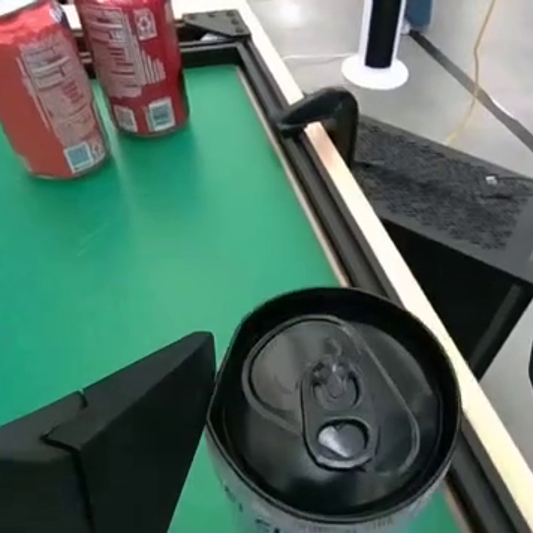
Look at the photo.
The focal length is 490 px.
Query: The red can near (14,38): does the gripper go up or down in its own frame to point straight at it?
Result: up
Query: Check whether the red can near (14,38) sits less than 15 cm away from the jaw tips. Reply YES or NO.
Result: NO
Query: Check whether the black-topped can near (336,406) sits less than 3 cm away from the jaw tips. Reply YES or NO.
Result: YES
